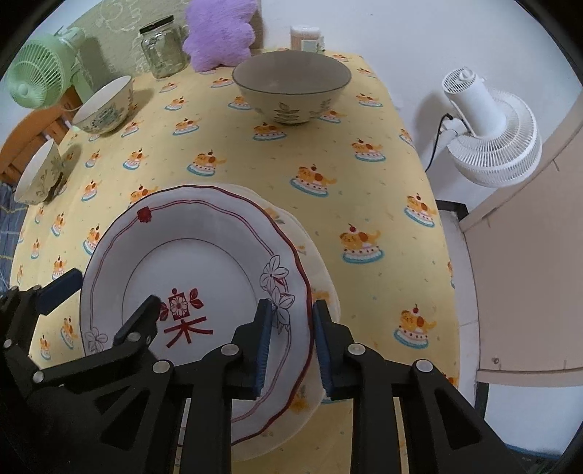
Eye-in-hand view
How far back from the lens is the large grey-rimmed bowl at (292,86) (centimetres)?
about 22.9 centimeters

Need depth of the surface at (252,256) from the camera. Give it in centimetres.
about 14.3 centimeters

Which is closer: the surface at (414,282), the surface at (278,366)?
the surface at (278,366)

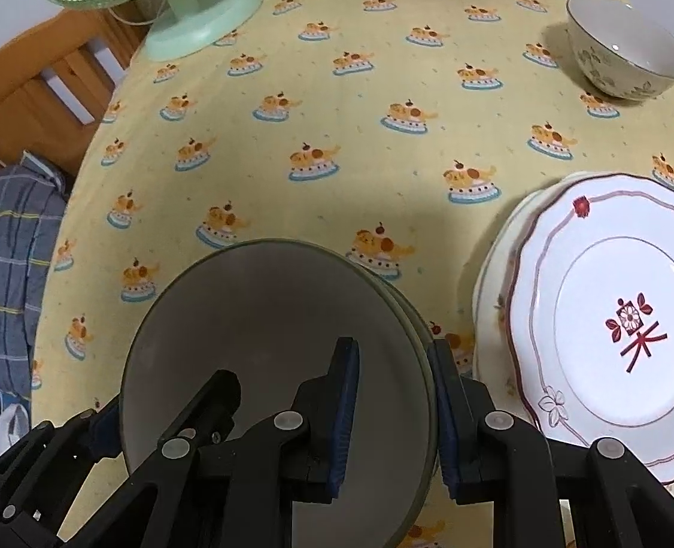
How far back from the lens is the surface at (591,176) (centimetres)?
about 16.9 centimeters

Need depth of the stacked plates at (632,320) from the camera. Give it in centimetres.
about 16.3 centimeters

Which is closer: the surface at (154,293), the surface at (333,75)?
the surface at (154,293)

